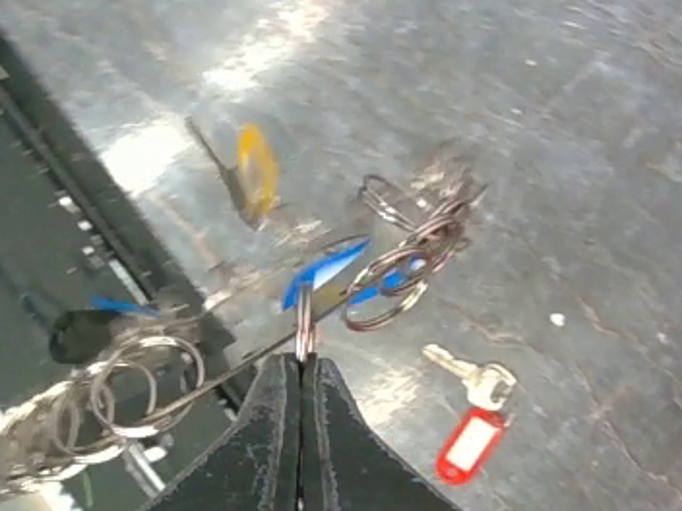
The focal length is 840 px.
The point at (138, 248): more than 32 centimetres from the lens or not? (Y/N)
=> Y
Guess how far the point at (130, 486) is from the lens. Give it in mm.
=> The camera is 486 millimetres from the point at (130, 486).
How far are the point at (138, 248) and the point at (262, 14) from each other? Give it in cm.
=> Straight line: 14.8 centimetres.
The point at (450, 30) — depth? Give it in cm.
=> Depth: 44.3 centimetres.
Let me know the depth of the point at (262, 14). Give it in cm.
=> The depth is 45.4 centimetres.
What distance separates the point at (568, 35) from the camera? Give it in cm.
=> Depth: 43.7 centimetres.
